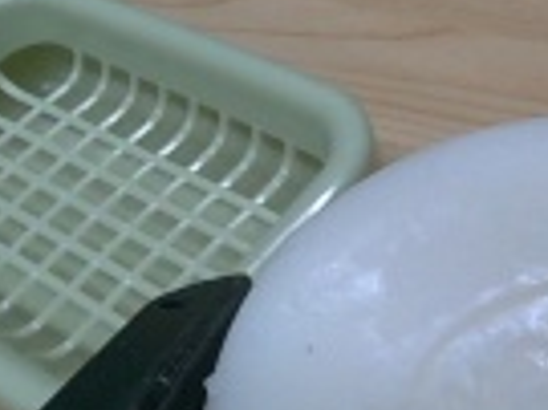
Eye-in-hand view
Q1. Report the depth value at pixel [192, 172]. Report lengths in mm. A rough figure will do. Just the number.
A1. 202

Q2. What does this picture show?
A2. A smooth, rounded white object close to the camera, next to a pale green plastic tray with a grid bottom on a wood-grain surface, with a dark gripper tip at the lower edge.

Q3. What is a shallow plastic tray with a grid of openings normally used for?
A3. It is normally used to hold things while letting water drain away.

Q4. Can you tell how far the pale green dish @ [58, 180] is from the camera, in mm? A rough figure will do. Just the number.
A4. 212

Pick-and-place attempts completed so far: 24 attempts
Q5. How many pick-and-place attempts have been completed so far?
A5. 24 attempts

